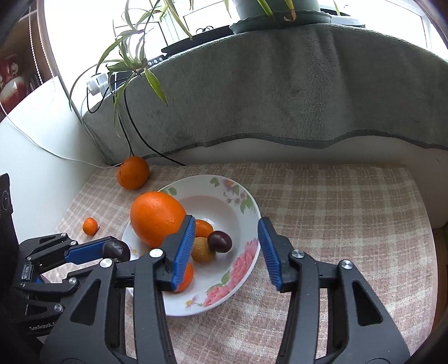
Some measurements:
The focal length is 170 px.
> How wide is the small dark fruit at pixel x=220, y=242, for grasping purposes? Measure in mm.
About 25 millimeters.
> need distance the small dark fruit at pixel x=220, y=242 to the big orange at pixel x=157, y=215
Measure in mm.
About 69 millimeters.
> What is the distance between the camera and the big orange at pixel x=157, y=215? Measure in mm.
About 164 millimeters.
> Distance of the small dark fruit at pixel x=220, y=242 from the lens? Measure in mm.
About 155 millimeters.
